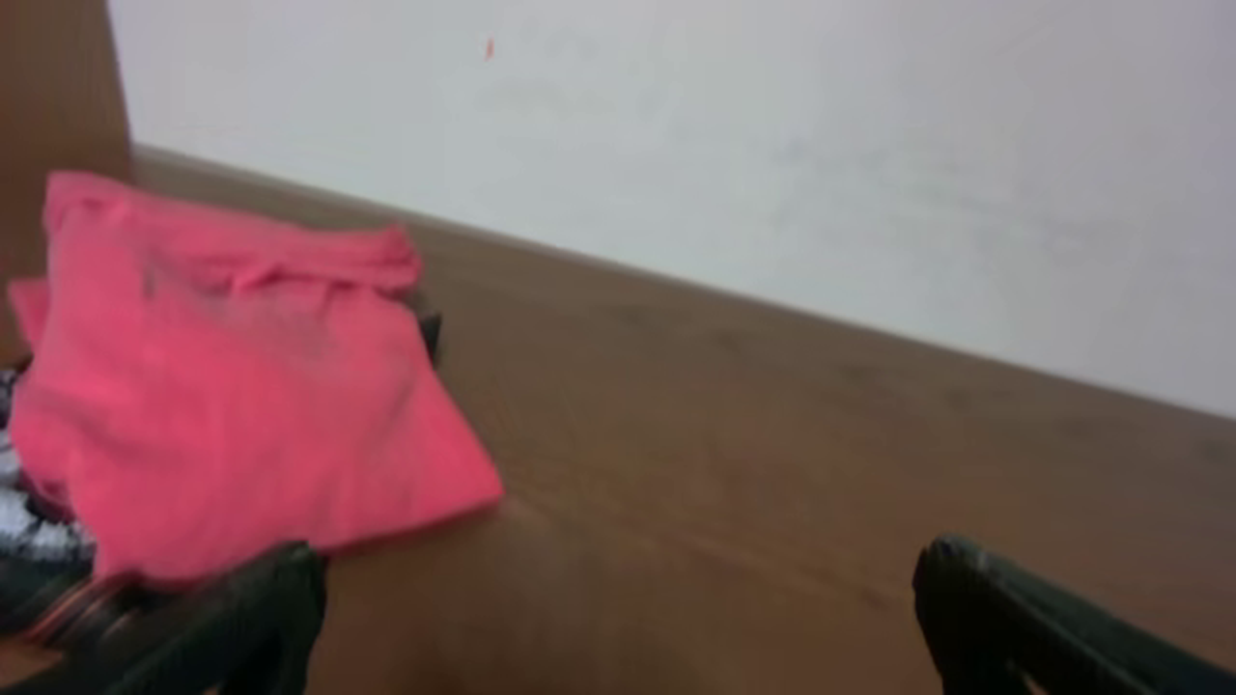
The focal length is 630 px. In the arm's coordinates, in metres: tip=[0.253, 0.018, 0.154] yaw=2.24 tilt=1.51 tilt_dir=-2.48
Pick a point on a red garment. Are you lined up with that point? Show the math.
Red garment: at (238, 423)
Going straight down, the gripper lands: below the picture
Offset right in the picture ~ -0.131 m
Offset up in the picture ~ 0.131 m
Picture right, in the arm's axes = (cos(yaw), sin(yaw)) = (cos(2.24), sin(2.24)) = (-0.620, 0.784)
Picture up, in the arm's axes = (-sin(yaw), cos(yaw)) = (-0.784, -0.620)
Move = offset right * picture right + offset up * picture up = -0.131 * (-0.620, 0.784) + 0.131 * (-0.784, -0.620) = (-0.021, -0.184) m
New position = tip + move = (0.253, 0.018) + (-0.021, -0.184) = (0.232, -0.166) m
Distance to move = sqrt((-0.021)**2 + (-0.184)**2) = 0.185 m
Lined up (within 0.02 m)? 0.185 >= 0.02, so no
